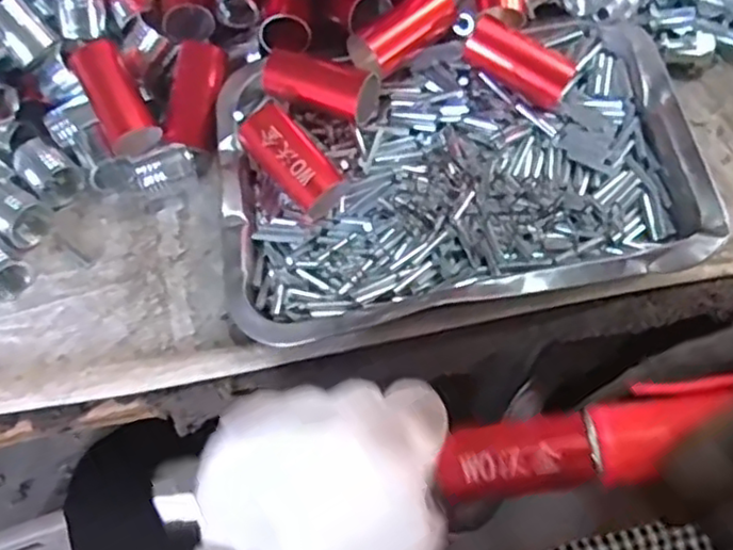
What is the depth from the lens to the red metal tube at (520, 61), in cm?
39.9
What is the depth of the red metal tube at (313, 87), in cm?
39.9
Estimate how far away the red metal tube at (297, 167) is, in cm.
38.8
